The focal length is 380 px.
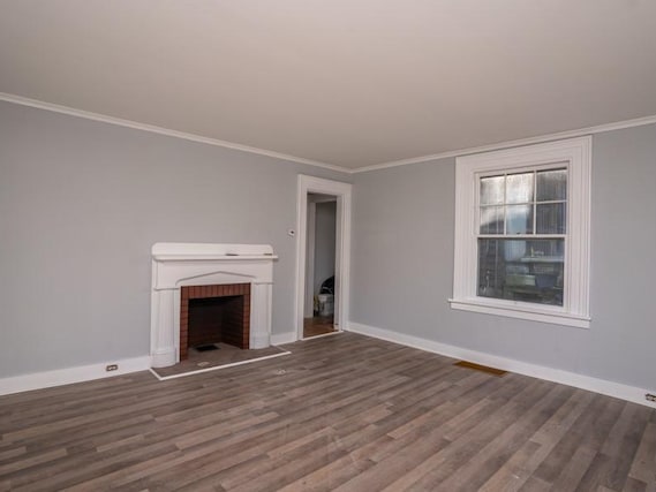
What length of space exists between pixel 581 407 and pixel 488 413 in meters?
0.89

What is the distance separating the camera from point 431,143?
4390 millimetres

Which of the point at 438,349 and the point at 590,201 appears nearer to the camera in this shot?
the point at 590,201

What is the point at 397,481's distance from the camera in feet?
7.29

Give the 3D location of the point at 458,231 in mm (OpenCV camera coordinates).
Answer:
(1618, -186, 4694)

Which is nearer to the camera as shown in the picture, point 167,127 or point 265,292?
point 167,127

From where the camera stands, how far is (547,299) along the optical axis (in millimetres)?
4072

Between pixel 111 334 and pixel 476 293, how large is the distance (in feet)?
13.5

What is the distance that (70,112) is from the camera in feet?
11.7

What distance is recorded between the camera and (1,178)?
10.8 feet

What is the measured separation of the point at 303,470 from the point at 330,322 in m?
4.32

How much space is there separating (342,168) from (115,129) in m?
3.12

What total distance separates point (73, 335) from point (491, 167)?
187 inches

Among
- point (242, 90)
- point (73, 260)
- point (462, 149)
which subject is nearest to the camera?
point (242, 90)

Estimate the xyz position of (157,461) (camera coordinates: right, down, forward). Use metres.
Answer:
(-1.06, 1.34, 2.38)

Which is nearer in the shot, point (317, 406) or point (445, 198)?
point (317, 406)

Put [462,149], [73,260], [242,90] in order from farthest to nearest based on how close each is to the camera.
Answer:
[462,149], [73,260], [242,90]

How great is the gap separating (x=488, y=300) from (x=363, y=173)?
2.61 metres

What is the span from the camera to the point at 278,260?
5172 millimetres

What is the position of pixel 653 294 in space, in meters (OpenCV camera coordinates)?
(2.88, 0.43, 3.33)

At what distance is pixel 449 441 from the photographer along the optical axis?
106 inches

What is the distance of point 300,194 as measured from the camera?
17.5 feet

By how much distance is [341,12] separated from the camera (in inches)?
78.2
